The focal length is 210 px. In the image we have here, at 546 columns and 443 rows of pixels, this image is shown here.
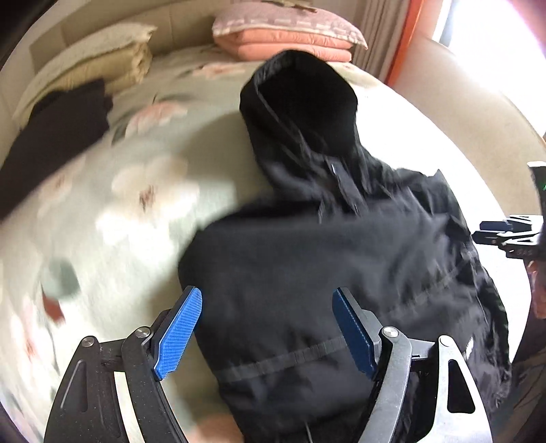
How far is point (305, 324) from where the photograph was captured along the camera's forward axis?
219 mm

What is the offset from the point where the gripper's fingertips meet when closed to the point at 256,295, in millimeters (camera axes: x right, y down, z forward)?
(-15, 35, 96)

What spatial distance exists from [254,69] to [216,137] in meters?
0.49

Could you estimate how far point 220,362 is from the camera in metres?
0.18

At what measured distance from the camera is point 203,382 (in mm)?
195

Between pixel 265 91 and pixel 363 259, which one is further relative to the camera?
pixel 265 91

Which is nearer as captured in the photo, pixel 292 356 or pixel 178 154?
pixel 292 356

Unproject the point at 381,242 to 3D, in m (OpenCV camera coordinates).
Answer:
(0.157, 0.014, 0.269)

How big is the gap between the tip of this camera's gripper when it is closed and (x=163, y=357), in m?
0.08

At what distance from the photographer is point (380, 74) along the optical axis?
1077 millimetres

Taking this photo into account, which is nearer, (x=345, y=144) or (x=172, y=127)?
(x=345, y=144)

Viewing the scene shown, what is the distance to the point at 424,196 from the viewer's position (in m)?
0.32

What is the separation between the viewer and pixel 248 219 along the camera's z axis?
10.42 inches

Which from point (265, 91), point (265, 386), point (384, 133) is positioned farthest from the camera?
point (384, 133)

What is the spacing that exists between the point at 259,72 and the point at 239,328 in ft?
1.25

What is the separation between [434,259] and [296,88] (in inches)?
16.15

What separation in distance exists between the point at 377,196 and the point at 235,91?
1.590 feet

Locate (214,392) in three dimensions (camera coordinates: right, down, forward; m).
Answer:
(-0.065, 0.189, 0.190)

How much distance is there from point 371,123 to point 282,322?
1.803 ft

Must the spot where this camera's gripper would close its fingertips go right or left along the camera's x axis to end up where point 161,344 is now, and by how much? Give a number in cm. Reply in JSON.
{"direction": "left", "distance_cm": 4.1}

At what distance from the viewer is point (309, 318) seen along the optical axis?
0.22m

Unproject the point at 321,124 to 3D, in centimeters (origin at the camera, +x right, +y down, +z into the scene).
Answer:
(9.9, -20.7, 36.0)

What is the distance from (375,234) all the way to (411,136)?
453mm

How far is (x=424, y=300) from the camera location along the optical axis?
23.8 centimetres

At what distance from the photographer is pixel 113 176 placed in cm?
33.0

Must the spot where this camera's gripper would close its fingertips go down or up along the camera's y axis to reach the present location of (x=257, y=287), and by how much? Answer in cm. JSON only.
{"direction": "down", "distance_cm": 2.7}

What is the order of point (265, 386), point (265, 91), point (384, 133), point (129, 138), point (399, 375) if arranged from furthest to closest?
1. point (384, 133)
2. point (129, 138)
3. point (265, 91)
4. point (265, 386)
5. point (399, 375)
